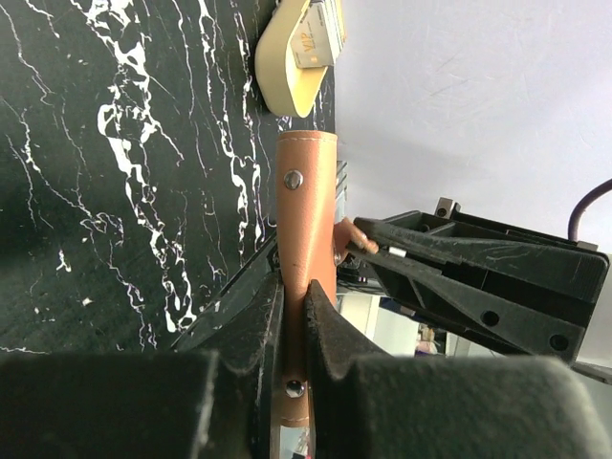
Camera-to-spot at (18, 240) range?
Answer: The spot at (18, 240) appears at a camera distance of 20.6 cm.
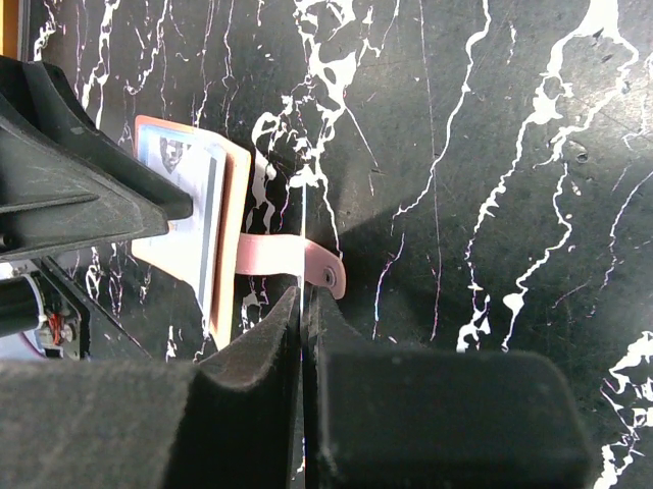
Camera-to-spot at (118, 95) range?
Answer: The spot at (118, 95) appears at a camera distance of 30.1 cm.
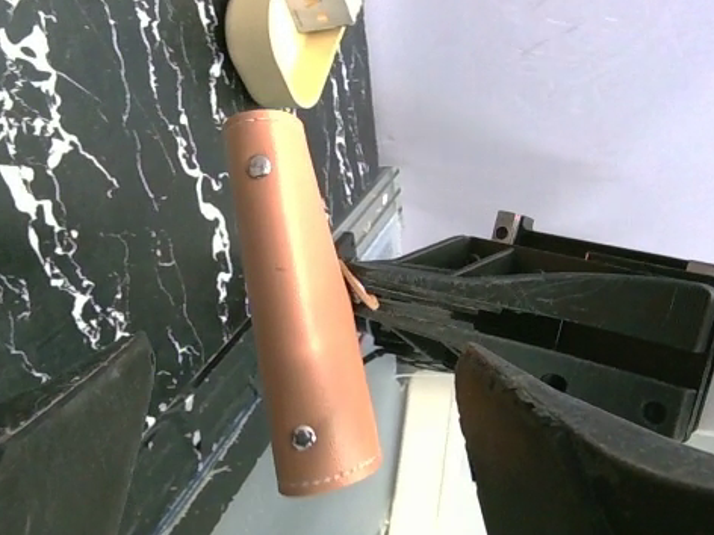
Camera-to-spot at (561, 130) range?
Answer: The spot at (561, 130) appears at a camera distance of 73.9 cm.
